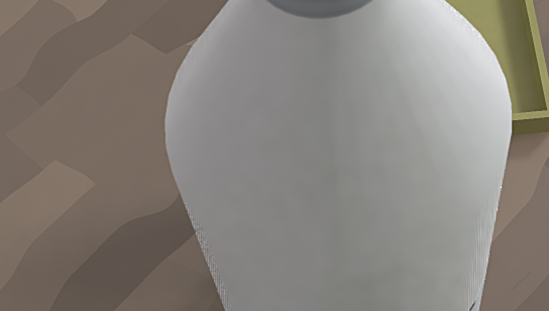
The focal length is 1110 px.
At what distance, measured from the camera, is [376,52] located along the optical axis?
0.757ft

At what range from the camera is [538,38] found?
21.35 inches

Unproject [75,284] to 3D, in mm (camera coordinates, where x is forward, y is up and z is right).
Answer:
(521, -60, -93)

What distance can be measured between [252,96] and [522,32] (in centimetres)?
34.6

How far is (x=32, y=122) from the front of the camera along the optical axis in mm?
565

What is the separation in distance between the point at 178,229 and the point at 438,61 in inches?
11.84

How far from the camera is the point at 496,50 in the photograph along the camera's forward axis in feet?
1.82

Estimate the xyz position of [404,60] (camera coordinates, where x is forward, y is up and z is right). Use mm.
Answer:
(236, 20, 28)

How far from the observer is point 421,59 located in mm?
240

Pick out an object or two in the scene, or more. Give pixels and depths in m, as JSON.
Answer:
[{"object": "bottle", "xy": [341, 158], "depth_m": 0.242}]

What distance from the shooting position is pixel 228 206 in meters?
0.26

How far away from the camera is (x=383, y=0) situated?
0.735 ft

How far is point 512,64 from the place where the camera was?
0.55 metres
